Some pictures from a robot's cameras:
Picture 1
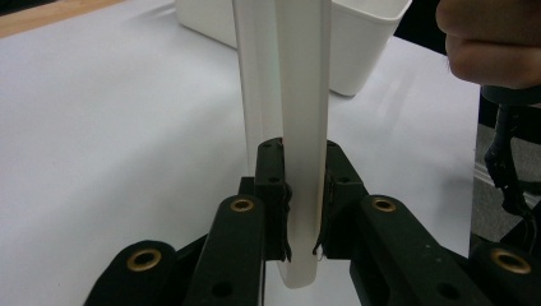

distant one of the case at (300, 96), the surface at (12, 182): surface at (12, 182)
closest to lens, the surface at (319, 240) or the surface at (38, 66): surface at (319, 240)
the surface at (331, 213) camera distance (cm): 7.7
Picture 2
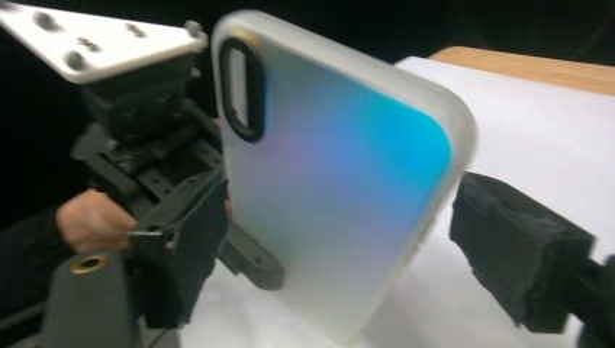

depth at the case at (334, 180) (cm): 9.5
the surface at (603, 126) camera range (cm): 30.9
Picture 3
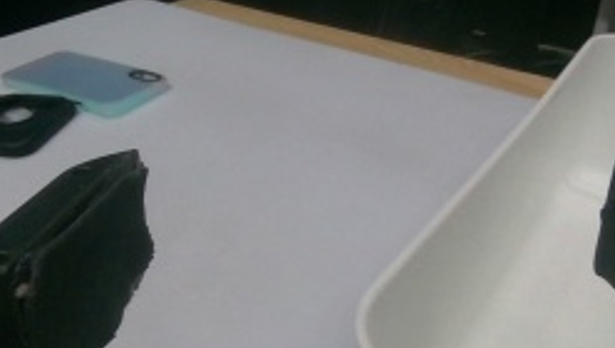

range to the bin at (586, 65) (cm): 28.8
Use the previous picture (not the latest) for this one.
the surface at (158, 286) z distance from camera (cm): 6.5
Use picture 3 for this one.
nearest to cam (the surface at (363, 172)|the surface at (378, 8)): surface at (363, 172)
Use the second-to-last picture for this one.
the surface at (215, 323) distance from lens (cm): 27.8
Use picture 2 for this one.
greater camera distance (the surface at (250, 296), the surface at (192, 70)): surface at (250, 296)
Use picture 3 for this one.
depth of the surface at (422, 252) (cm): 15.9
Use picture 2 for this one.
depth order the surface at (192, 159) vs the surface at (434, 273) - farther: surface at (434, 273)
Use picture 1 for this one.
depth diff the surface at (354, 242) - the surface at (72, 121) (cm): -16.2
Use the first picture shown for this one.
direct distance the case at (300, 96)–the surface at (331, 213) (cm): 3.4
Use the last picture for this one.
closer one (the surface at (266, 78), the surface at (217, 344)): surface at (217, 344)
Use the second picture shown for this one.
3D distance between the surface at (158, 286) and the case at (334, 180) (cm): 5.4
